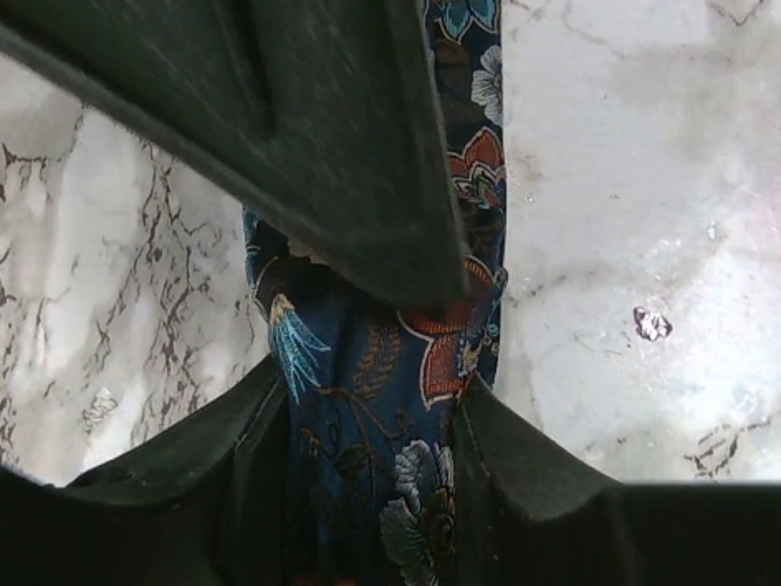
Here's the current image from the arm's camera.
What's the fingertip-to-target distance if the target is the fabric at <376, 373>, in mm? ~43 millimeters.
